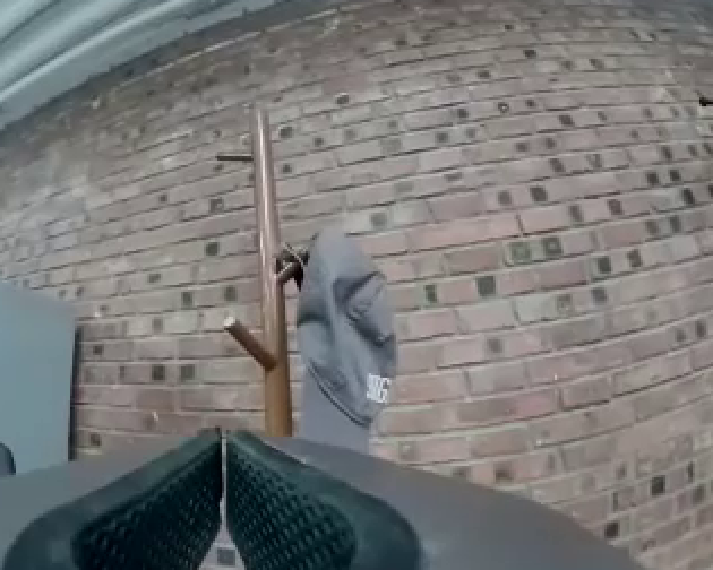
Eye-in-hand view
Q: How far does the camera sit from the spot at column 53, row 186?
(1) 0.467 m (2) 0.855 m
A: (2) 0.855 m
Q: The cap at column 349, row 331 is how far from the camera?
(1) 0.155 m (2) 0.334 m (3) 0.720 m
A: (2) 0.334 m
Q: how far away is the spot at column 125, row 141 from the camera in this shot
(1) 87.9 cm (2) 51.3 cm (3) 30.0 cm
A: (1) 87.9 cm
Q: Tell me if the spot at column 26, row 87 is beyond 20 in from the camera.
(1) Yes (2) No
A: (1) Yes
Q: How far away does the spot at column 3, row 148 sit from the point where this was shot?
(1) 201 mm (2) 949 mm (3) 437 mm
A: (2) 949 mm
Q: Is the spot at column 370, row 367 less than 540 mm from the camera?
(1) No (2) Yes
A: (2) Yes
